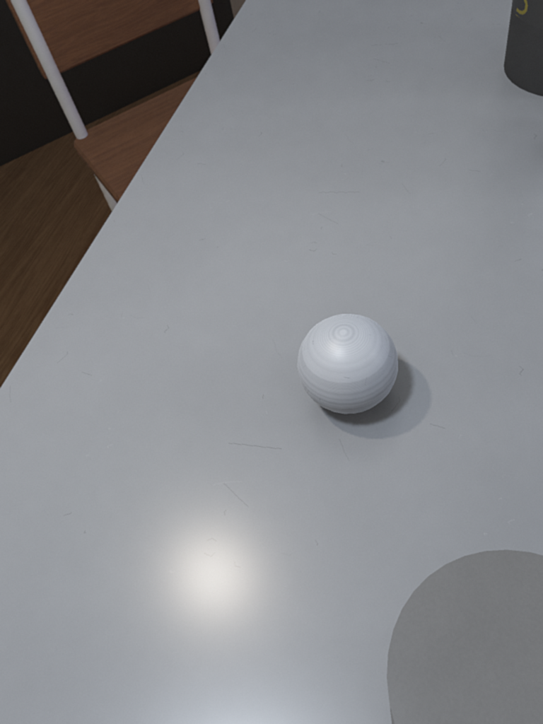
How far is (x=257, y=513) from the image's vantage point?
0.810 ft

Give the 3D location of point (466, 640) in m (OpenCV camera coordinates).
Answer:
(0.043, 0.062, 0.133)

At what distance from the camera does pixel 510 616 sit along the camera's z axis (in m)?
0.135

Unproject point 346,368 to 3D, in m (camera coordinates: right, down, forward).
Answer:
(0.029, 0.002, 0.237)

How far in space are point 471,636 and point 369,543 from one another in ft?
0.323

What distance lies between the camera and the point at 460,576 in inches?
5.57

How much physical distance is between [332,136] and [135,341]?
0.640 feet

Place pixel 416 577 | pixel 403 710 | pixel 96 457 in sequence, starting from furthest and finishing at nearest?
pixel 96 457 > pixel 416 577 > pixel 403 710

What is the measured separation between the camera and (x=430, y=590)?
0.141 metres

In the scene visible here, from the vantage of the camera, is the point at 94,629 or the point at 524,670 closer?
the point at 524,670

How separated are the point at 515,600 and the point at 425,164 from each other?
0.944ft

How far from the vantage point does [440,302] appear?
0.297 m

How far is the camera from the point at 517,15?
369 millimetres

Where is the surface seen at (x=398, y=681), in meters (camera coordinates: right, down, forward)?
(0.028, 0.070, 0.131)

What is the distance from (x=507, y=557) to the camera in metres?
0.142

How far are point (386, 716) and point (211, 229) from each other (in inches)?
10.47

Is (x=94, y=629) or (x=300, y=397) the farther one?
(x=300, y=397)

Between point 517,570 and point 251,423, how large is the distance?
151 mm

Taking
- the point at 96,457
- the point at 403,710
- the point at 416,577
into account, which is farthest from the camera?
the point at 96,457

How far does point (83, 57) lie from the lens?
1299mm

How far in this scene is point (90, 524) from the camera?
25.7 cm

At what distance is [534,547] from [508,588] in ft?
0.307

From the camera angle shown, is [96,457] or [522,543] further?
[96,457]
